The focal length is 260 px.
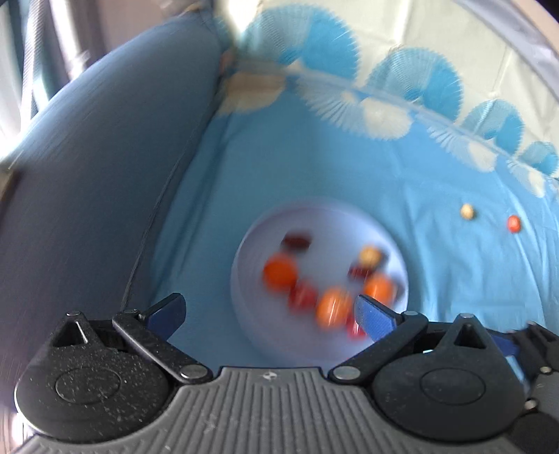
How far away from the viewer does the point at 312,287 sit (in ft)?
0.87

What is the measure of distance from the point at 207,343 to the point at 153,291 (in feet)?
0.26

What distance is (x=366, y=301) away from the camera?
123 millimetres

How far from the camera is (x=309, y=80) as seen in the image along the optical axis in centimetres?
48.0

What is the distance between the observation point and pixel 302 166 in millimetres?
376

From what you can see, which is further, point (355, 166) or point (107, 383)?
point (355, 166)

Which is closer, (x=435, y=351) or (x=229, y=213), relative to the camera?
(x=435, y=351)

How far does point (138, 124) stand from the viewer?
23.2 cm

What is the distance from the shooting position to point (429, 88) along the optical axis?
457 mm

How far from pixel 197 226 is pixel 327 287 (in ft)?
0.53

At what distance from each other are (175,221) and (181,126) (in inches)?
5.14

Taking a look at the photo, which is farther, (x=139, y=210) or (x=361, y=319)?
(x=139, y=210)

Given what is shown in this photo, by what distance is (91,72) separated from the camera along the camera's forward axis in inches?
8.81

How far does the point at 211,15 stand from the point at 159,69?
0.26m

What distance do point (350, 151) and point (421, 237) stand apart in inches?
7.33

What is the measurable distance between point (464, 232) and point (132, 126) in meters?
0.49

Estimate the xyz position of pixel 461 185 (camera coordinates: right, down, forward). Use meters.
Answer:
(0.372, -0.093, 0.407)

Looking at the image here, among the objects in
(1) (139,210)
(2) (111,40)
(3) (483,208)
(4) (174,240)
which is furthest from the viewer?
(2) (111,40)

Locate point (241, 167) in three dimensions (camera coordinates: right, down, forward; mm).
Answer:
(-43, -93, 357)

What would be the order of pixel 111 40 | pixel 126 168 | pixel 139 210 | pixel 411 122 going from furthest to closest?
1. pixel 111 40
2. pixel 411 122
3. pixel 139 210
4. pixel 126 168

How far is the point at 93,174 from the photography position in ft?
0.58

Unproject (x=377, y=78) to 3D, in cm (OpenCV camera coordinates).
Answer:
(23.1, -34.0, 46.3)

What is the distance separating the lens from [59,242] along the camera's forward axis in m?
0.14
